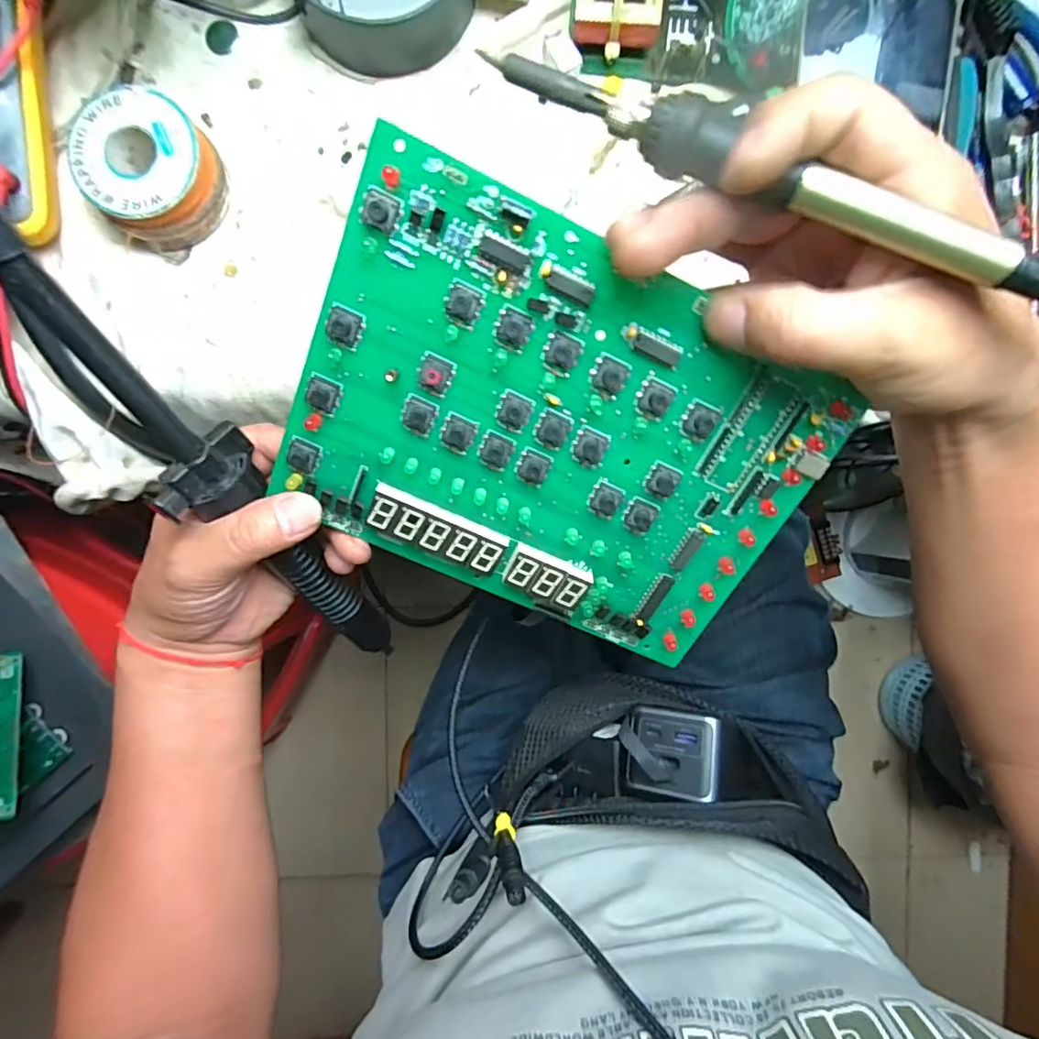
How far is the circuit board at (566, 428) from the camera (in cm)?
23.6
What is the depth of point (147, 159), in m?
0.289
